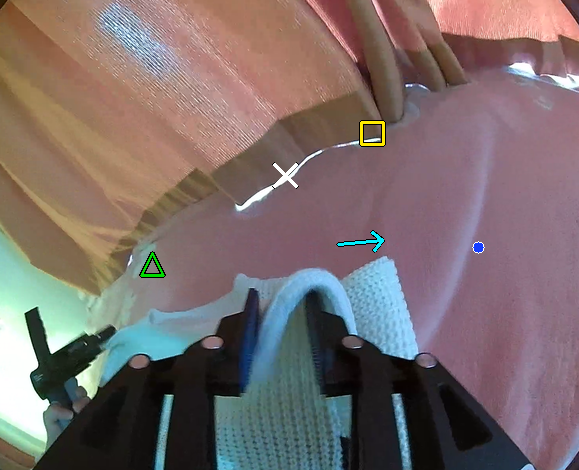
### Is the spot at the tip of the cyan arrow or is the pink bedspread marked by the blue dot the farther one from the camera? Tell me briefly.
The farther one is the spot at the tip of the cyan arrow.

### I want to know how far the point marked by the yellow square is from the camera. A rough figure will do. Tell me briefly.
29 cm.

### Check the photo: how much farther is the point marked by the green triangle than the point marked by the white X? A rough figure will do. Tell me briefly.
11 cm.

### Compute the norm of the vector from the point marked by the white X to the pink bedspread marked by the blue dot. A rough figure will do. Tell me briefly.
It comes to 28 cm.

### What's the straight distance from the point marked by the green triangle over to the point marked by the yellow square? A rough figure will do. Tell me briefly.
approx 49 cm

